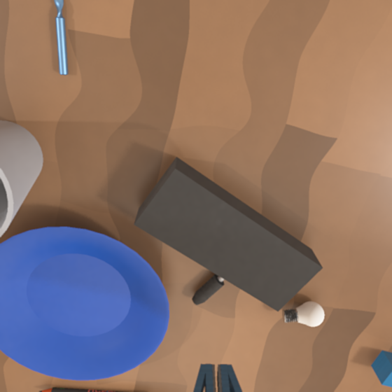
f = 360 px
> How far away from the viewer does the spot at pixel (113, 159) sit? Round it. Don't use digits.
eleven inches
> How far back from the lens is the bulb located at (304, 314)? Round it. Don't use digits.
twelve inches
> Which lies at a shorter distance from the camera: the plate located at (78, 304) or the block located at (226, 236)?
the block
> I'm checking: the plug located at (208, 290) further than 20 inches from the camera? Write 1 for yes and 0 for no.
0
